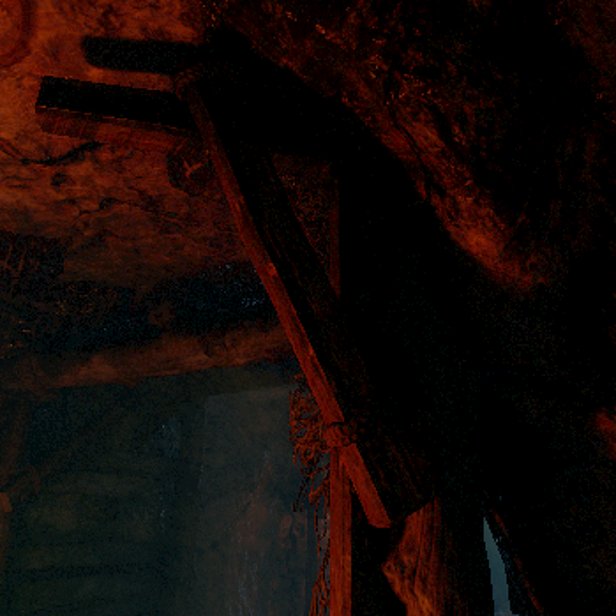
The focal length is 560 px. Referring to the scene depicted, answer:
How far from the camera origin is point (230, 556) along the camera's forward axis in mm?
8655

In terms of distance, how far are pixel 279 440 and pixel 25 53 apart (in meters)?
8.74

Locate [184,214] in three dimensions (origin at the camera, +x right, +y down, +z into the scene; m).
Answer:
(-0.86, -0.66, 3.86)

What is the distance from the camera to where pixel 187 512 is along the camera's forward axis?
7372 millimetres

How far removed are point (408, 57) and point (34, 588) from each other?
6.01 metres

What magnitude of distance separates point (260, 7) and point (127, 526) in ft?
21.8

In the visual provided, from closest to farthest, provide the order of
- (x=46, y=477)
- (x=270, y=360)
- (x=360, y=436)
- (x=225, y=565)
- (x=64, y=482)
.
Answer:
(x=360, y=436)
(x=270, y=360)
(x=46, y=477)
(x=64, y=482)
(x=225, y=565)

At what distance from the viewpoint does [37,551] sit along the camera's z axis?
5774mm

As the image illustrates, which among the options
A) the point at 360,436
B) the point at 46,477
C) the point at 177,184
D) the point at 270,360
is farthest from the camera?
the point at 46,477

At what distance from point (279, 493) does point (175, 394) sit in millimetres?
4144

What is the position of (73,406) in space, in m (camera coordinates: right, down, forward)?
(-2.69, 1.10, 6.60)

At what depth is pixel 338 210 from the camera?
2365mm

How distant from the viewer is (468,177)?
201 cm

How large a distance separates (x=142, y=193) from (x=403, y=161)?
81.9 inches

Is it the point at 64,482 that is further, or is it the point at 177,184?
the point at 64,482

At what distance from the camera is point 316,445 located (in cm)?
228

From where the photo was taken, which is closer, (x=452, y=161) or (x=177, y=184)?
(x=452, y=161)

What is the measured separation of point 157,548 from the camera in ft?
24.4

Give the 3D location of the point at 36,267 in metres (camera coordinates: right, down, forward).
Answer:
(-2.23, -0.35, 4.61)

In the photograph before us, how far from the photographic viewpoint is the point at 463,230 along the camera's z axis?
2110 mm

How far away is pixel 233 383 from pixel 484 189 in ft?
18.7

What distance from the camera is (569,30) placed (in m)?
1.97

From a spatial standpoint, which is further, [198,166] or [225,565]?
[225,565]
